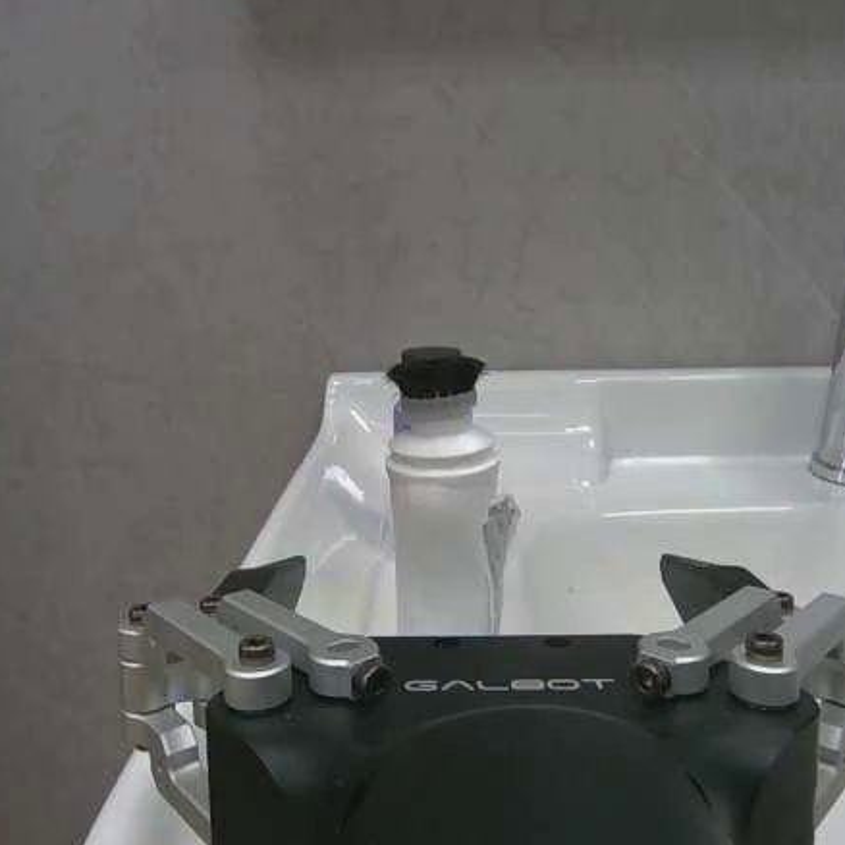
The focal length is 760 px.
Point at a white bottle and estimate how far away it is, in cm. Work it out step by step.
Pixel: (444, 458)
Endpoints: (390, 492), (497, 490)
Apparent span = √((497 - 390)² + (492 - 490)²) = 107 px
Physical span ≈ 3.6 cm
Distance from the camera = focal length · physical span / apparent span = 760 · 3.6 / 107 = 25.6 cm
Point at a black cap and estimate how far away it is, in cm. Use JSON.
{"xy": [427, 371], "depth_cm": 24.9}
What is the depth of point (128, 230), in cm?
58.6
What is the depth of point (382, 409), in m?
0.582
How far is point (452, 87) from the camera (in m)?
0.562
